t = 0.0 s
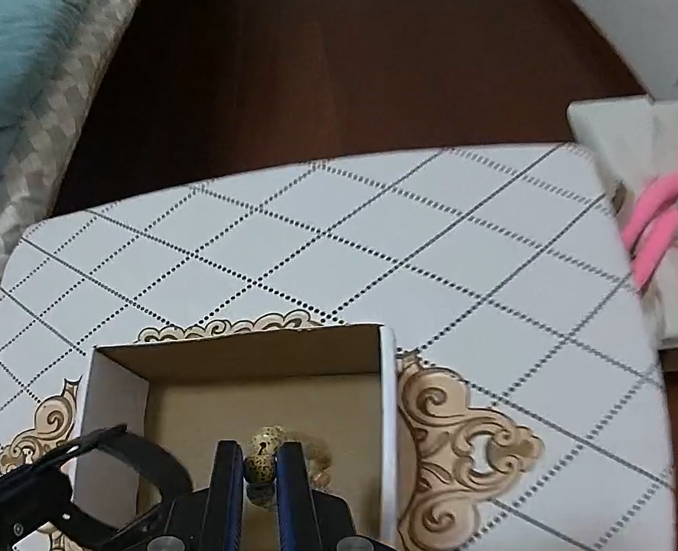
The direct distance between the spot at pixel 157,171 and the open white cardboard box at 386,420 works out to 1.000 m.
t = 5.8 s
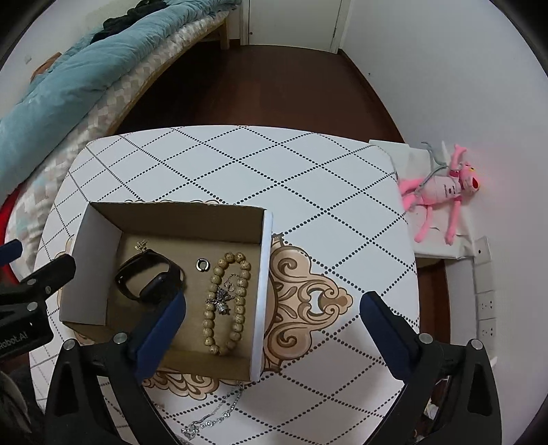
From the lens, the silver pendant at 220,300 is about 0.175 m away.
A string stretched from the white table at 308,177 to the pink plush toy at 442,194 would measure 0.540 m.
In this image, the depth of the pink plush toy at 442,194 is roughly 0.499 m.
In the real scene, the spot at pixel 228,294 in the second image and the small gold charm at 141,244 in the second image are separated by 0.112 m, point to point.
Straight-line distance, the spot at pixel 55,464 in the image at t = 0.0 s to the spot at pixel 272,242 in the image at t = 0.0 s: 0.226 m.
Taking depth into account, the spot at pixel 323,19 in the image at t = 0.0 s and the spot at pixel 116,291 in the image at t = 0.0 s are 1.181 m apart.
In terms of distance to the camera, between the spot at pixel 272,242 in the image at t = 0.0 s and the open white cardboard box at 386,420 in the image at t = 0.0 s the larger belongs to the spot at pixel 272,242 in the image at t = 0.0 s.
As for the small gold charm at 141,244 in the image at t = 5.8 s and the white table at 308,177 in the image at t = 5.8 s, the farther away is the white table.
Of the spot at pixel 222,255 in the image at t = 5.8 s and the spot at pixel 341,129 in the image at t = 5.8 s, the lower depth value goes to the spot at pixel 222,255 in the image at t = 5.8 s.
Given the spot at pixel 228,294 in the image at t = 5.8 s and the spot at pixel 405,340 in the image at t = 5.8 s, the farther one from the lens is the spot at pixel 228,294 in the image at t = 5.8 s.
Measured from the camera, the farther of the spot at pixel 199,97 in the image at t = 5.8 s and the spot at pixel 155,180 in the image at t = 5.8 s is the spot at pixel 199,97 in the image at t = 5.8 s.
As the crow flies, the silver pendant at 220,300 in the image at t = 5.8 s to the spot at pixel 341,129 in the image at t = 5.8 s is 1.014 m.
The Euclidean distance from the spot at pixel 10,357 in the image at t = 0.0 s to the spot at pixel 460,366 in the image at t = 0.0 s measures 0.370 m.
